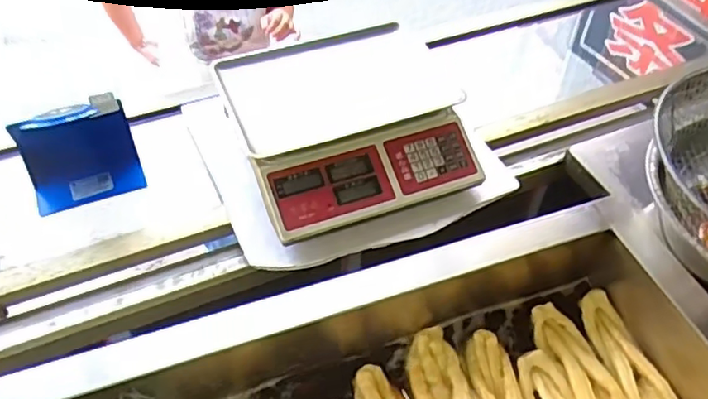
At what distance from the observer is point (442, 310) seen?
2.930 feet

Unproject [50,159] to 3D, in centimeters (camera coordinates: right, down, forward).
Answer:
(-46.6, -6.2, 94.6)

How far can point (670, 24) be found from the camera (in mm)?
1599

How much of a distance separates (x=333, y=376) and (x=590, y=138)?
1.948ft

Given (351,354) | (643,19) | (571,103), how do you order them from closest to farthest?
1. (351,354)
2. (571,103)
3. (643,19)

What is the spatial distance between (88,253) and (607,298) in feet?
2.50

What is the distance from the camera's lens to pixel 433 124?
93.6 centimetres

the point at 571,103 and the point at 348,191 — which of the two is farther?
the point at 571,103

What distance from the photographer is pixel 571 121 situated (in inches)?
42.88

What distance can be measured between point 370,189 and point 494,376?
306mm

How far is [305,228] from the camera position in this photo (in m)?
0.85

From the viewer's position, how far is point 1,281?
0.83 metres

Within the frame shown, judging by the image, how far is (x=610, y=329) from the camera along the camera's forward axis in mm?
895

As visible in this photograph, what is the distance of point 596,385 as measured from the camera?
0.83m

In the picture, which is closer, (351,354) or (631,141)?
(351,354)

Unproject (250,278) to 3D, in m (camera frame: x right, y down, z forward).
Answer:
(-0.153, 0.116, 0.908)

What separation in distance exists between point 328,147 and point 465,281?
285mm

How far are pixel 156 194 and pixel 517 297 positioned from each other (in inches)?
23.17

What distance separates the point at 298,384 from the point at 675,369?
519 mm

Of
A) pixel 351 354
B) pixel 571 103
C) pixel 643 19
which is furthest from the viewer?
pixel 643 19

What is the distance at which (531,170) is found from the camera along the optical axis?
1055mm

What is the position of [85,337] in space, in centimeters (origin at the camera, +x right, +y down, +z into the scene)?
(-37.6, 19.3, 86.4)

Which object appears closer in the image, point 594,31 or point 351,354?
point 351,354
